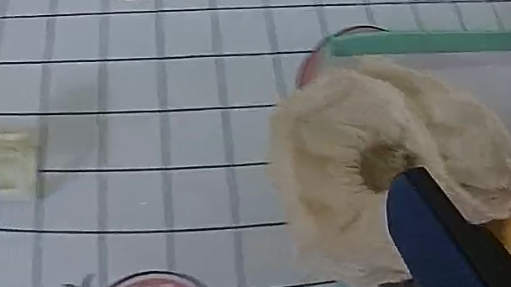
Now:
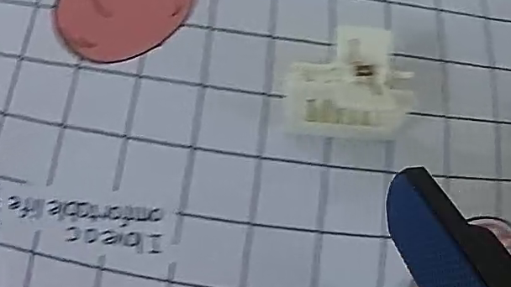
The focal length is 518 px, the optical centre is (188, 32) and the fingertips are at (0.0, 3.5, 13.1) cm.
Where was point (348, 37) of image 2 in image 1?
out of view
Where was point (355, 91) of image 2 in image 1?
out of view
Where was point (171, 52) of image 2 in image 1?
out of view
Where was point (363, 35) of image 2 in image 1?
out of view
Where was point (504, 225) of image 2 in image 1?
[181, 279]
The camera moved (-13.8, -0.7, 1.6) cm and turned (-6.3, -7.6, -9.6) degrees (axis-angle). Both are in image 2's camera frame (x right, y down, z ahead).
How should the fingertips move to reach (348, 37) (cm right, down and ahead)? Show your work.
Same point in image 1: out of view, so can't triangulate
Depth by eye ≈ 19.1 cm
Right of the camera ≈ 6.1 cm
Down from the camera ≈ 0.2 cm
From the fingertips = (right, down, depth) − fingertips = (6.1, 0.2, 19.1) − (0.0, 3.5, 13.1) = (6.1, -3.3, 6.0) cm
If I closed now, would that point be between the fingertips? no
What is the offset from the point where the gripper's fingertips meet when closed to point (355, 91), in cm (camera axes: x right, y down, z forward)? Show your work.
Same point in image 1: out of view, so can't triangulate
Depth by eye ≈ 18.4 cm
Right of the camera ≈ 6.2 cm
Down from the camera ≈ 2.2 cm
From the fingertips = (right, down, depth) − fingertips = (6.2, 2.2, 18.4) − (0.0, 3.5, 13.1) = (6.2, -1.3, 5.3) cm
If I closed now, would that point be between the fingertips? no
